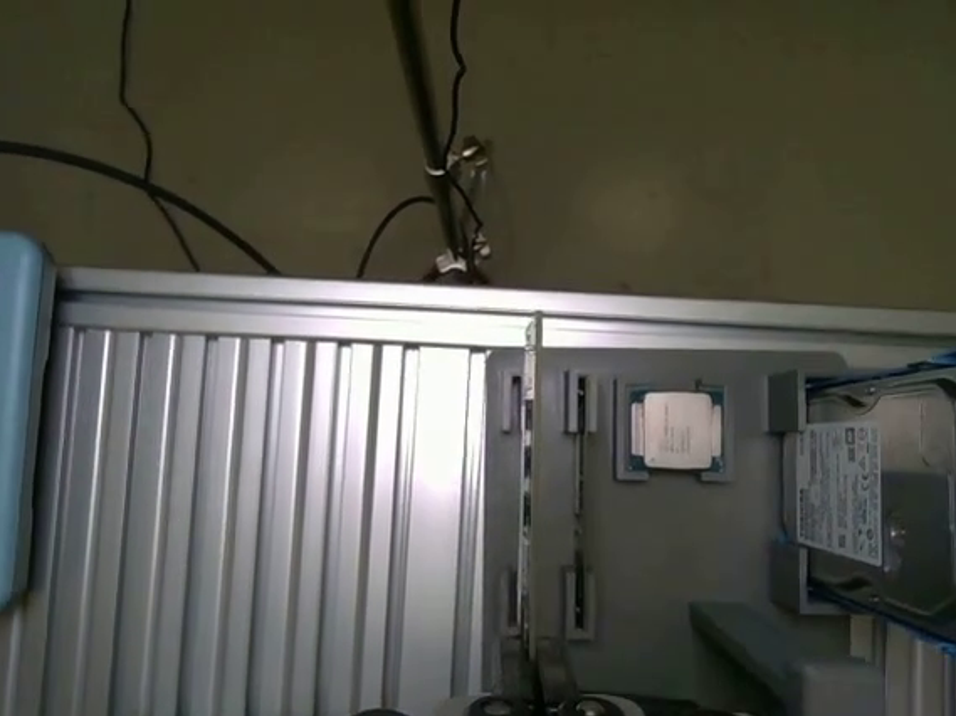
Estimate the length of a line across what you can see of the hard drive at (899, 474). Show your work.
Actual size ≈ 9.9 cm
Endpoints: (899, 373), (899, 621)
Apparent size = 621 − 373 = 248 px
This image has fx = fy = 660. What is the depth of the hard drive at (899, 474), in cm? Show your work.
Distance = focal length × actual size / apparent size = 660 × 9.9 / 248 = 26.3 cm
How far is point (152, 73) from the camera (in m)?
1.293
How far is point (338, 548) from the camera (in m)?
0.387
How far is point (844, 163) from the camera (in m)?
1.269
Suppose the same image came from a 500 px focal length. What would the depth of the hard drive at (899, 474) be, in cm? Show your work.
Distance = focal length × actual size / apparent size = 500 × 9.9 / 248 = 20.0 cm
